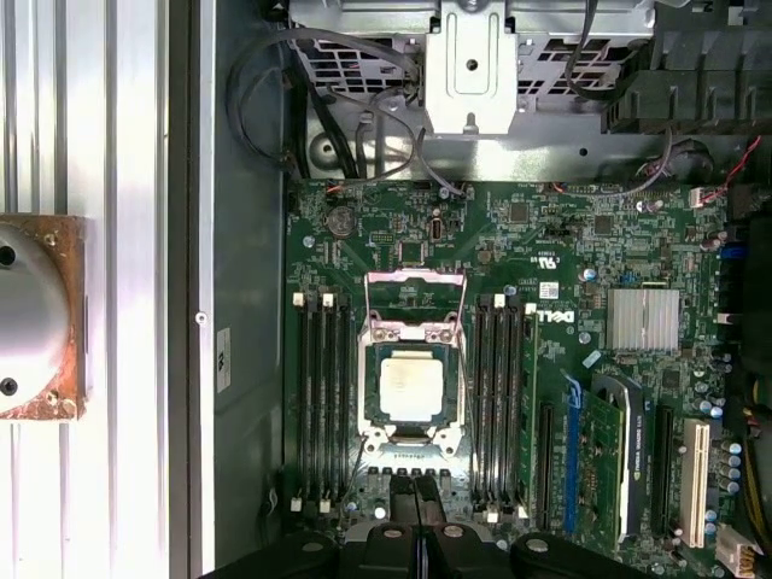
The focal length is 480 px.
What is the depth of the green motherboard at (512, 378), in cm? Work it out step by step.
Actual span ≈ 30.9 cm
Edge pixels: (284, 375), (723, 381)
Span in the image = √((723 − 284)² + (381 − 375)²) = 439 px
Depth = focal length × actual span / span in the image = 480 × 30.9 / 439 = 33.8 cm
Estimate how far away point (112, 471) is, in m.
0.377
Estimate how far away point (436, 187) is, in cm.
33.3
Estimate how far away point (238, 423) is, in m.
0.258
